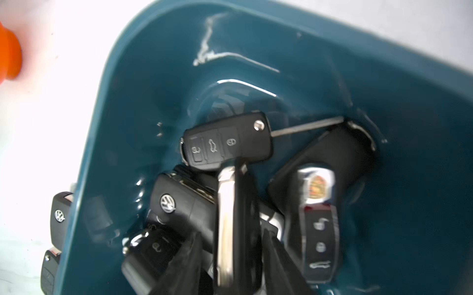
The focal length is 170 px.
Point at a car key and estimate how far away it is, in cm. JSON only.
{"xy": [239, 135], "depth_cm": 11.1}
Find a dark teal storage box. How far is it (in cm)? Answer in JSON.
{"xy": [204, 60], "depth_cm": 10.8}
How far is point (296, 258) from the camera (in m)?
0.087
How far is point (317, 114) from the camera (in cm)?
11.0
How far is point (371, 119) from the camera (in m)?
0.089
